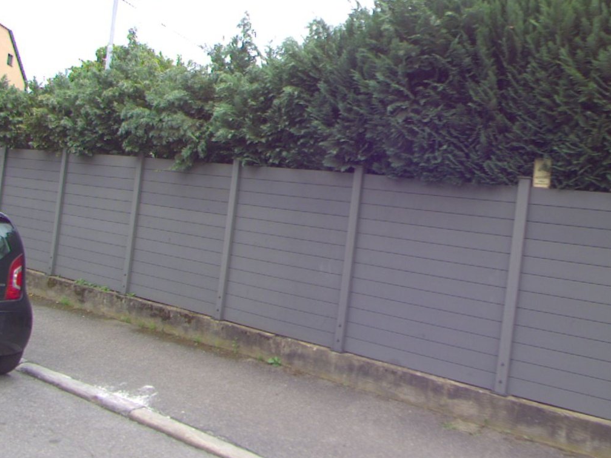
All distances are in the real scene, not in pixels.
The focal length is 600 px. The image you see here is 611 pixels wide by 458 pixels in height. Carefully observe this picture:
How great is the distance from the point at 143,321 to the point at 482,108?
516 cm

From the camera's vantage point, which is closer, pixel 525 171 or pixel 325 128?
pixel 525 171

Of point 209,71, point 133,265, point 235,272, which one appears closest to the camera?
point 235,272

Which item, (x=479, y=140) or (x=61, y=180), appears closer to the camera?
(x=479, y=140)

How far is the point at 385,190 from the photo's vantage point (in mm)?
6041

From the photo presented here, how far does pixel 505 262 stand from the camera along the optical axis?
17.0 ft

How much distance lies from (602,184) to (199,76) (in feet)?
17.0

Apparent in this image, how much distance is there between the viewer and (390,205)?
6.00 meters

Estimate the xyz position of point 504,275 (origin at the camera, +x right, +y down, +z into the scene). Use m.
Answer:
(1.78, 0.40, 5.14)

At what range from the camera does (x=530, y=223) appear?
16.5 ft

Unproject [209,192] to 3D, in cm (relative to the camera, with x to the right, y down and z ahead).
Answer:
(-115, -43, 767)

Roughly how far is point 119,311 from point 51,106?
345cm

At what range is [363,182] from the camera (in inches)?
243

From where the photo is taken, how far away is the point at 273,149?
7.11m

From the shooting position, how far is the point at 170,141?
787 cm

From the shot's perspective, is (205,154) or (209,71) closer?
(205,154)

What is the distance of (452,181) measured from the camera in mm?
5516

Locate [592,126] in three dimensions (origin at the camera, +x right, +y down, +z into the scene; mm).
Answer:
(2334, -805, 4605)

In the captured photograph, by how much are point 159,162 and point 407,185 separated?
151 inches

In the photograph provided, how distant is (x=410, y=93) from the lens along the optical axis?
541 cm

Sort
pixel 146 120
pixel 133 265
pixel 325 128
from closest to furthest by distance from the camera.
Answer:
pixel 325 128
pixel 146 120
pixel 133 265

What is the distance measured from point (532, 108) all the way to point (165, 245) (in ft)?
16.6

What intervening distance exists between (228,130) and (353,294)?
2.39m
